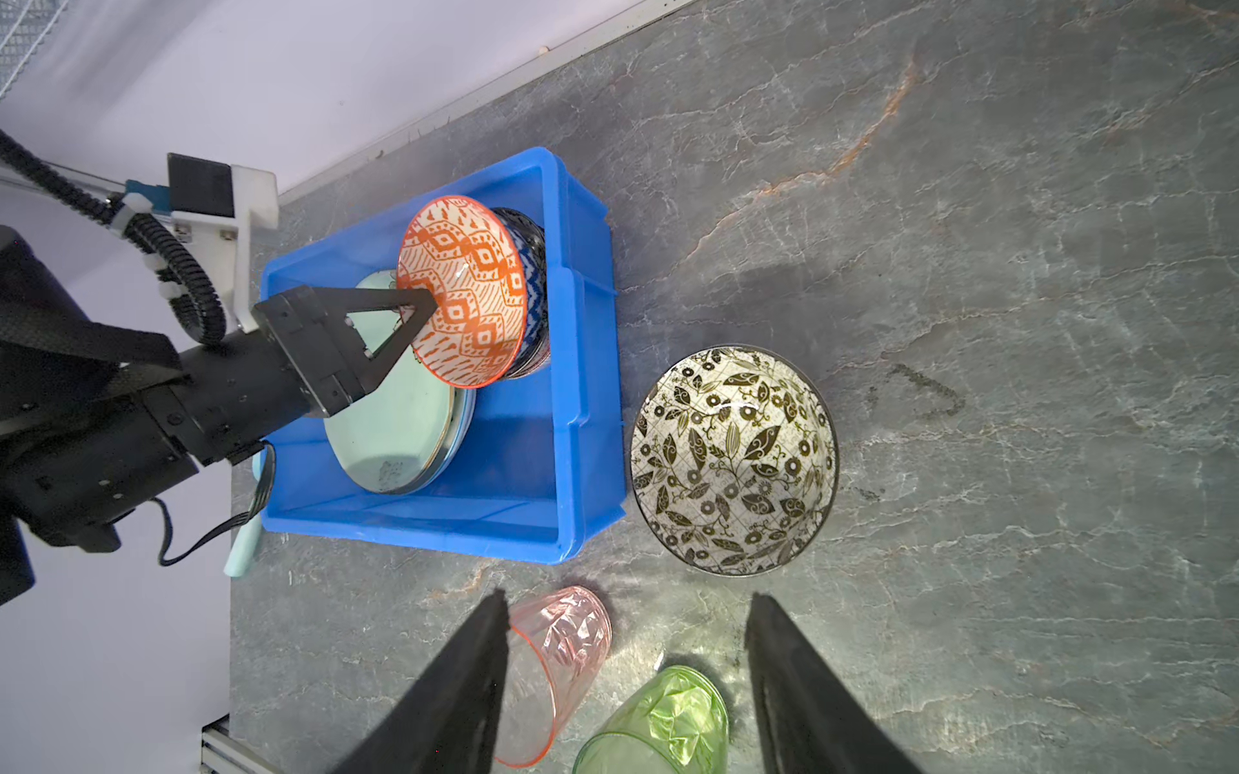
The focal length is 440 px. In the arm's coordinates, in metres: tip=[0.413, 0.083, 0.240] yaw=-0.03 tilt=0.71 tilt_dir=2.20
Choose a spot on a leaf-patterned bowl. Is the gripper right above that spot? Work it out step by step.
Leaf-patterned bowl: at (733, 453)
Spot straight below the gripper: (768, 482)
Error right in the picture ≈ -0.022 m
Error up in the picture ≈ 0.015 m
Picture right, in the arm's axes = (cos(yaw), sin(yaw)) = (cos(-0.03), sin(-0.03)) = (1.000, -0.030)
Picture up, in the arm's axes = (-sin(yaw), cos(yaw)) = (0.030, 1.000)
Move = error right * picture right + error up * picture up = -0.022 * (1.000, -0.030) + 0.015 * (0.030, 1.000) = (-0.022, 0.016) m
Target = tip + move = (0.413, 0.083) + (-0.022, 0.016) = (0.391, 0.099) m
Distance to move = sqrt((-0.022)^2 + 0.016^2) = 0.027 m
Lined up (within 0.02 m)? 0.027 >= 0.02, so no
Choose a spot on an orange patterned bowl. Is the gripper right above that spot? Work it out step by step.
Orange patterned bowl: at (458, 253)
Spot straight below the gripper: (768, 482)
Error right in the picture ≈ -0.192 m
Error up in the picture ≈ 0.142 m
Picture right, in the arm's axes = (cos(yaw), sin(yaw)) = (cos(-0.03), sin(-0.03)) = (1.000, -0.030)
Picture up, in the arm's axes = (-sin(yaw), cos(yaw)) = (0.030, 1.000)
Move = error right * picture right + error up * picture up = -0.192 * (1.000, -0.030) + 0.142 * (0.030, 1.000) = (-0.188, 0.148) m
Target = tip + move = (0.413, 0.083) + (-0.188, 0.148) = (0.225, 0.231) m
Distance to move = sqrt((-0.188)^2 + 0.148^2) = 0.239 m
Lined up (within 0.02 m)? 0.239 >= 0.02, so no
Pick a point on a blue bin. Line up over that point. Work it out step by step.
Blue bin: at (526, 493)
Spot straight below the gripper: (768, 482)
Error right in the picture ≈ -0.211 m
Error up in the picture ≈ -0.028 m
Picture right, in the arm's axes = (cos(yaw), sin(yaw)) = (cos(-0.03), sin(-0.03)) = (1.000, -0.030)
Picture up, in the arm's axes = (-sin(yaw), cos(yaw)) = (0.030, 1.000)
Move = error right * picture right + error up * picture up = -0.211 * (1.000, -0.030) + (-0.028) * (0.030, 1.000) = (-0.212, -0.022) m
Target = tip + move = (0.413, 0.083) + (-0.212, -0.022) = (0.201, 0.061) m
Distance to move = sqrt((-0.212)^2 + (-0.022)^2) = 0.213 m
Lined up before moving (within 0.02 m)? 0.213 >= 0.02, so no
